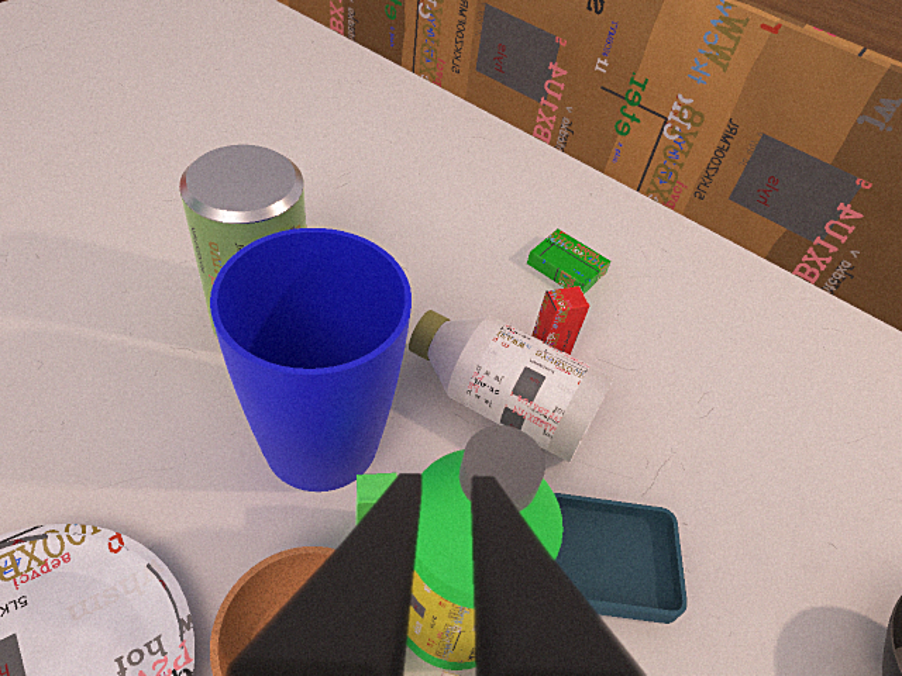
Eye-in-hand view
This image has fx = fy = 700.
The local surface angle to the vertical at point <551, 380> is 72°.
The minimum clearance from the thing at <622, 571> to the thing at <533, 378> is 1.9 cm.
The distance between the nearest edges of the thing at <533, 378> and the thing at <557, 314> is 1.0 cm.
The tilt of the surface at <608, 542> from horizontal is 0°.
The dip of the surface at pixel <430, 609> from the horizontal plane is 90°.
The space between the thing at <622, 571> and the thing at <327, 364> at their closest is 10.1 cm.
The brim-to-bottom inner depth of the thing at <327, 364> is 12.3 cm.
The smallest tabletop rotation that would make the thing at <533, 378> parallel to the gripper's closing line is 28°.
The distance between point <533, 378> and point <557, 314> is 5.4 cm.
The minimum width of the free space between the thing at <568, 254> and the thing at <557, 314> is 4.9 cm.
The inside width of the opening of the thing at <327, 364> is 8.5 cm.
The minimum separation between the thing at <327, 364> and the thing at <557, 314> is 11.1 cm.
